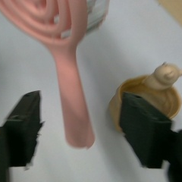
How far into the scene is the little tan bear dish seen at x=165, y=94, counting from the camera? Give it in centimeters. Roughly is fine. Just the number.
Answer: 24
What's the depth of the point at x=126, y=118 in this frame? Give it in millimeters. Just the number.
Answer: 95
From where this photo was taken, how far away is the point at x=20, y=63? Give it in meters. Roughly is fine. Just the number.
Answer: 0.31
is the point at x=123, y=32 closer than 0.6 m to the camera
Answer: yep
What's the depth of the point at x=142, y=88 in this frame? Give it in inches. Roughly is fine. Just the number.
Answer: 10
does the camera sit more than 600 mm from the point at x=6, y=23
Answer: nope
